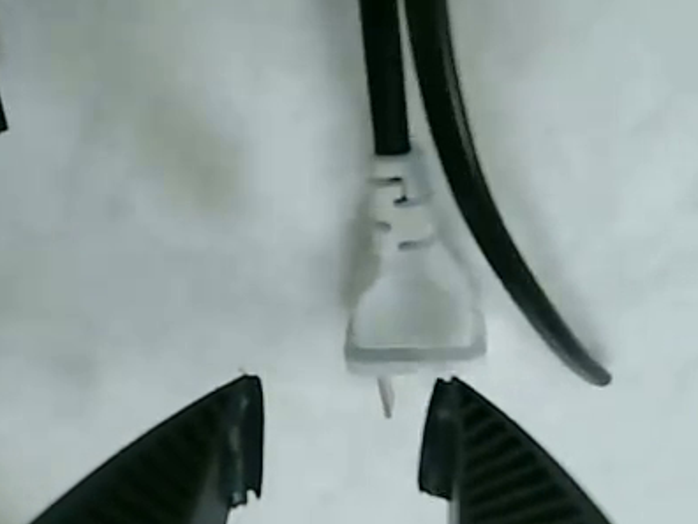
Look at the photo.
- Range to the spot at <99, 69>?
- 12.4 cm
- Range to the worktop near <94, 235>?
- 14.1 cm
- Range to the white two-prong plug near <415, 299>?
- 14.3 cm
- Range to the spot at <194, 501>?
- 10.2 cm
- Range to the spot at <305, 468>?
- 17.0 cm
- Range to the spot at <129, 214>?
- 13.8 cm
